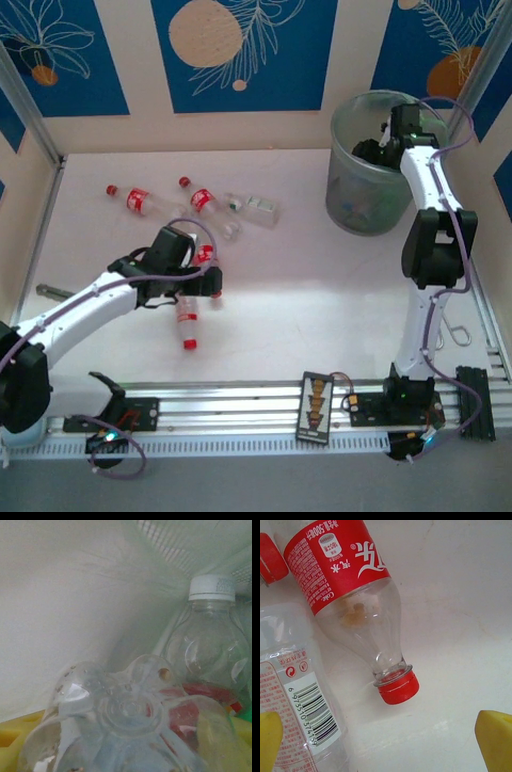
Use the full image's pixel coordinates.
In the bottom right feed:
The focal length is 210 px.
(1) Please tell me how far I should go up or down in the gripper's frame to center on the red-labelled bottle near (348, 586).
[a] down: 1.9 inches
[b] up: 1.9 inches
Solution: [b] up: 1.9 inches
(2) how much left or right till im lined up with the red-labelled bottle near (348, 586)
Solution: Left: 0.7 inches
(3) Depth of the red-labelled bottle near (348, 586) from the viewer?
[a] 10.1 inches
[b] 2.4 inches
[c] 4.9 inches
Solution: [c] 4.9 inches
